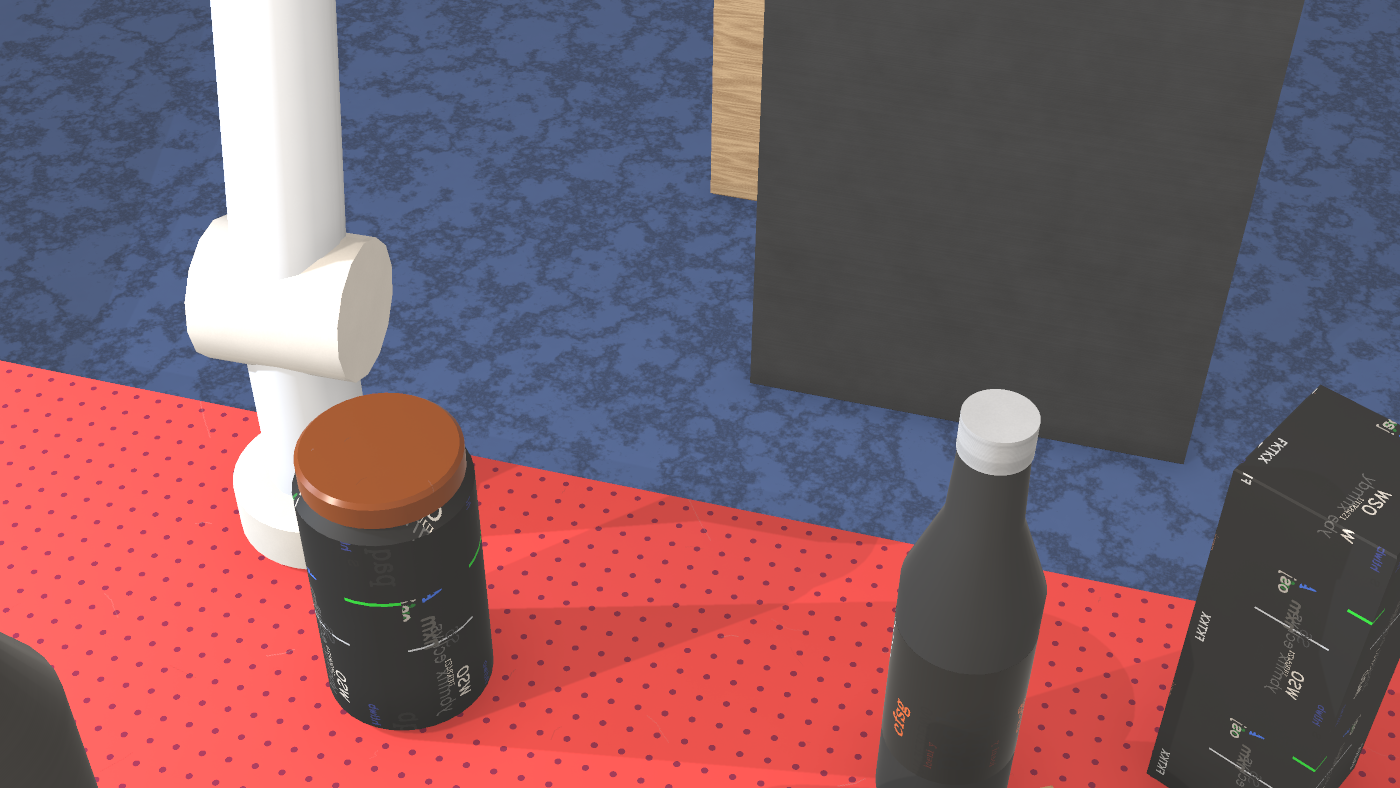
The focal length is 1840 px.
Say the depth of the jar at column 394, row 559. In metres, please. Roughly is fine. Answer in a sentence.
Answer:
The range from the camera to the jar at column 394, row 559 is 0.8 m.
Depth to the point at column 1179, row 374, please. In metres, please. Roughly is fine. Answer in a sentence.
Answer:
The point at column 1179, row 374 appears at a camera distance of 2.2 m.
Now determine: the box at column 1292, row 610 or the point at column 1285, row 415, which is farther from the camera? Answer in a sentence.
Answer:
Of the pair the box at column 1292, row 610 and the point at column 1285, row 415, the one farther out is the point at column 1285, row 415.
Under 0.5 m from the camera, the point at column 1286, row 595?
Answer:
no
